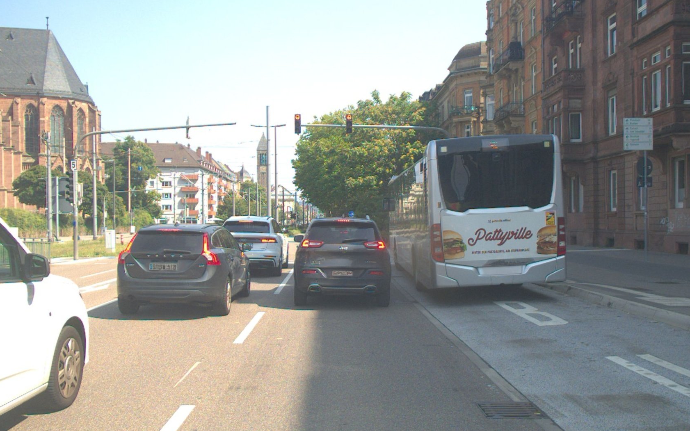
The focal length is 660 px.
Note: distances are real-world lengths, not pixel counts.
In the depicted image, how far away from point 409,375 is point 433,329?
3094 millimetres

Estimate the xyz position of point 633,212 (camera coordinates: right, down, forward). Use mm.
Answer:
(12792, -114, 29358)

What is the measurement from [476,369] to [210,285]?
4.97 meters

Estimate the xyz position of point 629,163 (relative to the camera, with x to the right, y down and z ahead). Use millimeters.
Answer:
(12742, -2233, 29726)

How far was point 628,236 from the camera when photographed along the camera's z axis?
97.3 feet

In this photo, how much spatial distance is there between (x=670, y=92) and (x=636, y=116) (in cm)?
224

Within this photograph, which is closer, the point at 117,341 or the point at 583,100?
the point at 117,341

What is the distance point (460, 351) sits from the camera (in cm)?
815

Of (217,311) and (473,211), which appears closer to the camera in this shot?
(217,311)

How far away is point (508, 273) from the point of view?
1213 centimetres

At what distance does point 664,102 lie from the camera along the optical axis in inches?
946

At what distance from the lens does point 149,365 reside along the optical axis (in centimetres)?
720

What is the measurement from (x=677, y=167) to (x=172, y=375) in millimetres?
24088

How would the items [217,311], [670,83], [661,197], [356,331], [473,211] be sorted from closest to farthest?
[356,331]
[217,311]
[473,211]
[670,83]
[661,197]

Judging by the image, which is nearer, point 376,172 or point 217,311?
point 217,311

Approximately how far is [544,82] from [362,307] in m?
28.2

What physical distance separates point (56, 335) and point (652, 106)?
81.3ft

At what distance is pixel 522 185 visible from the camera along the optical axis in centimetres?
1217

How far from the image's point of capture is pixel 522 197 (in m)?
12.2

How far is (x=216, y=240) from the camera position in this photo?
11.0 meters

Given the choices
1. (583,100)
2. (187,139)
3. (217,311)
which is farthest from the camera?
(583,100)

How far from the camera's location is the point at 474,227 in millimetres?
12147

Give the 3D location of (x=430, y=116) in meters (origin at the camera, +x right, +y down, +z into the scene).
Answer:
(10.24, -11.30, 79.45)
